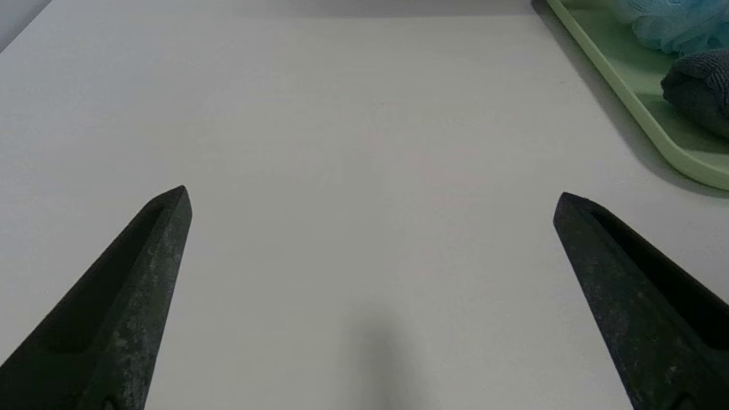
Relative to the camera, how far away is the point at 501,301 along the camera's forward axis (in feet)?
0.676

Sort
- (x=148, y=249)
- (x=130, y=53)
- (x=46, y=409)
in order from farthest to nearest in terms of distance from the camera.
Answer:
(x=130, y=53) → (x=148, y=249) → (x=46, y=409)

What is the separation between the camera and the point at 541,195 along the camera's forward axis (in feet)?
0.830

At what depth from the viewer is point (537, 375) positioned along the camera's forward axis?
0.601ft

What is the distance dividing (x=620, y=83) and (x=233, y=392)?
0.929 feet

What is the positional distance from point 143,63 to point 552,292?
30.4cm

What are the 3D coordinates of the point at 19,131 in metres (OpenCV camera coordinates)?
(-0.209, -0.044, 0.284)

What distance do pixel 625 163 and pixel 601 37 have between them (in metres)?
0.146

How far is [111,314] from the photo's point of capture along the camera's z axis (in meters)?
0.077

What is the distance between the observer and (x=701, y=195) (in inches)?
10.06

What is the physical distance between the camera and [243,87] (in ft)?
1.056

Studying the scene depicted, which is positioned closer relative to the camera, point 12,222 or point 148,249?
point 148,249

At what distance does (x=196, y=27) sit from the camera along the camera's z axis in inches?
15.21

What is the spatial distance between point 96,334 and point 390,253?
158 mm

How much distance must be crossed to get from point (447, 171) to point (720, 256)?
0.128m

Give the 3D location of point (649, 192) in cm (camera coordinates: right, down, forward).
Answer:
(14.4, -0.6, 25.7)

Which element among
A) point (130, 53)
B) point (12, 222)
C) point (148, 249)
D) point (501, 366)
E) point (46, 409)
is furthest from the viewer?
point (130, 53)

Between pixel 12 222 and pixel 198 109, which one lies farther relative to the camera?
pixel 198 109

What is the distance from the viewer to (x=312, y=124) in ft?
0.967

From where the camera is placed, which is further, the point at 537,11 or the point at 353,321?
the point at 537,11

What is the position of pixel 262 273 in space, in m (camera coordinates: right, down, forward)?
(-0.045, 0.030, 0.213)

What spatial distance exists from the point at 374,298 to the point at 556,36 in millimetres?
280

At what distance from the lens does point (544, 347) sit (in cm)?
19.1
